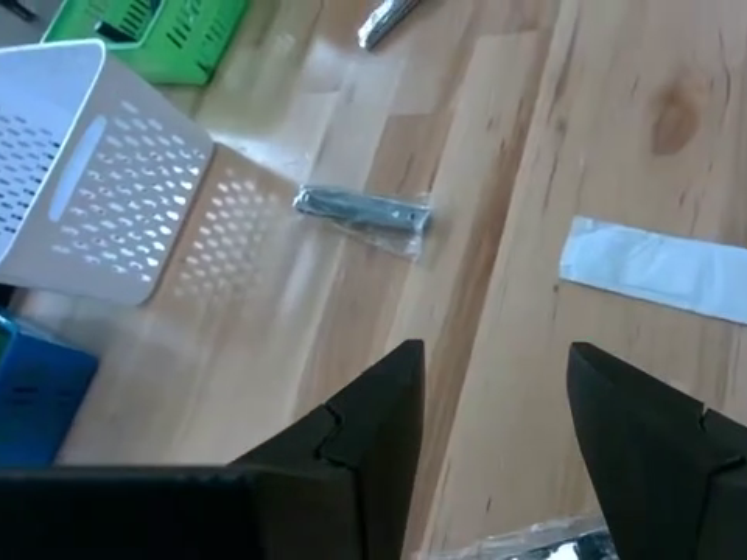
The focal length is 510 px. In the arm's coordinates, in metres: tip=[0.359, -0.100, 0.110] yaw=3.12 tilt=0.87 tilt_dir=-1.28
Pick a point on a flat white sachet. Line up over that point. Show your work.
Flat white sachet: at (688, 279)
Going straight down, the gripper lands at: (566, 442)
Offset right in the picture ≈ 0.053 m
Offset up in the picture ≈ 0.055 m
Picture right, in the arm's axes = (cos(yaw), sin(yaw)) = (cos(3.12), sin(3.12)) = (-1.000, 0.022)
Picture up, in the arm's axes = (-sin(yaw), cos(yaw)) = (-0.022, -1.000)
Move = offset right * picture right + offset up * picture up = 0.053 * (-1.000, 0.022) + 0.055 * (-0.022, -1.000) = (-0.054, -0.054) m
Target = tip + move = (0.359, -0.100) + (-0.054, -0.054) = (0.305, -0.154) m
Distance to move = sqrt((-0.054)^2 + (-0.054)^2) = 0.076 m
Lined up before the move (within 0.02 m)? 0.076 >= 0.02, so no
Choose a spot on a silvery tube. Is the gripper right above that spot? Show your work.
Silvery tube: at (360, 210)
Going straight down, the gripper lands at: (566, 442)
Offset right in the picture ≈ -0.091 m
Offset up in the picture ≈ 0.118 m
Picture right, in the arm's axes = (cos(yaw), sin(yaw)) = (cos(3.12), sin(3.12)) = (-1.000, 0.022)
Picture up, in the arm's axes = (-sin(yaw), cos(yaw)) = (-0.022, -1.000)
Move = offset right * picture right + offset up * picture up = -0.091 * (-1.000, 0.022) + 0.118 * (-0.022, -1.000) = (0.088, -0.120) m
Target = tip + move = (0.359, -0.100) + (0.088, -0.120) = (0.447, -0.220) m
Distance to move = sqrt(0.088^2 + (-0.120)^2) = 0.149 m
Lined up (within 0.02 m)? 0.149 >= 0.02, so no
